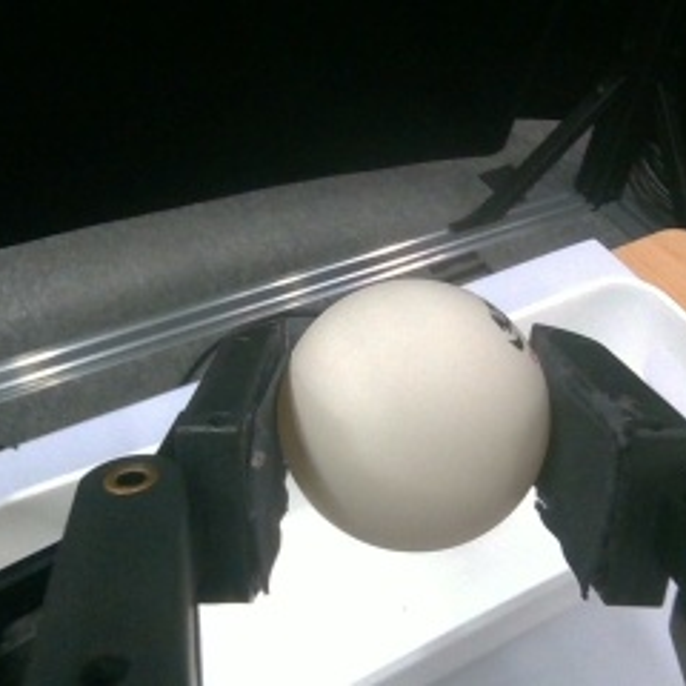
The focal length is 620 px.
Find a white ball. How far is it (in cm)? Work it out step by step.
Location: (413, 413)
Edges: (414, 278), (414, 553)
Size in the image = 553 - 278 = 275 px
Actual size ~ 4.0 cm
Distance = focal length * actual size / size in the image = 620 * 4.0 / 275 = 9.0 cm
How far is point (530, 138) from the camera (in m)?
1.576
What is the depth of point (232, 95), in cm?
107.4
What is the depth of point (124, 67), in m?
0.977
